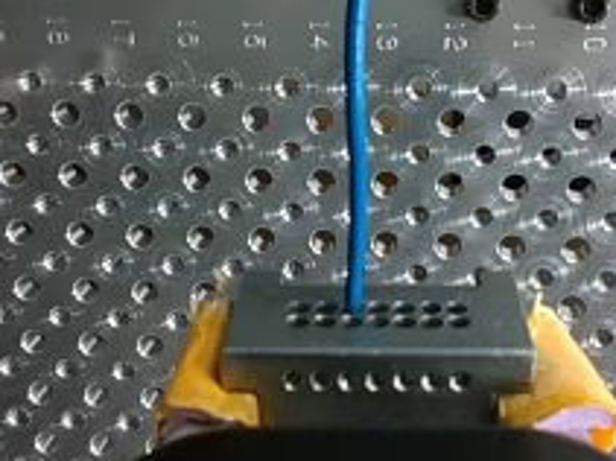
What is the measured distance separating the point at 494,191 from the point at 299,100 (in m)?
0.066

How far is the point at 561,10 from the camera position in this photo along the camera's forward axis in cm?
24.6

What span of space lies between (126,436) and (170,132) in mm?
113

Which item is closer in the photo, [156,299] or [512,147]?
[512,147]

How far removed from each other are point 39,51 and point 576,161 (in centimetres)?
16.7

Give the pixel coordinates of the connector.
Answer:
(372, 339)

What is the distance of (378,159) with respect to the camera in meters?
0.270

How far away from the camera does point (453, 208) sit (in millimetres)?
272

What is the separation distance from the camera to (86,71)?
0.274m

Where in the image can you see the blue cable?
(363, 53)

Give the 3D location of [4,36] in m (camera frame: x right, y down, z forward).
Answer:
(-0.092, -0.059, 0.274)

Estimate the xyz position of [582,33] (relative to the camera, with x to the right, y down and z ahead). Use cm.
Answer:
(7.9, -5.7, 24.8)

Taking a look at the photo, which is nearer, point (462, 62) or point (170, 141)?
point (462, 62)

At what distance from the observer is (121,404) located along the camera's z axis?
31.4cm

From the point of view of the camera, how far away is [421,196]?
272 mm

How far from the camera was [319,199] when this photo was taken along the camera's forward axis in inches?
10.91

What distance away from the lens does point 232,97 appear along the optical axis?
10.62 inches

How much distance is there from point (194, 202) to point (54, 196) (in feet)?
0.150

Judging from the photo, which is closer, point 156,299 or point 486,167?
point 486,167
